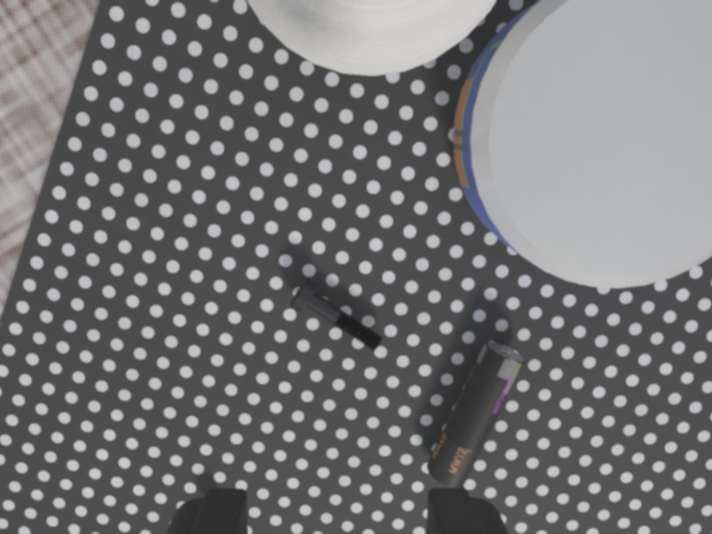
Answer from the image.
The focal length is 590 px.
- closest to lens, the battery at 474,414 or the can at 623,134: the can
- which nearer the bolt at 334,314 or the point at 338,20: the point at 338,20
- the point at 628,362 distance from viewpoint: 21 centimetres
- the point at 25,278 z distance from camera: 20 centimetres
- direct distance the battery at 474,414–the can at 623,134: 10 centimetres
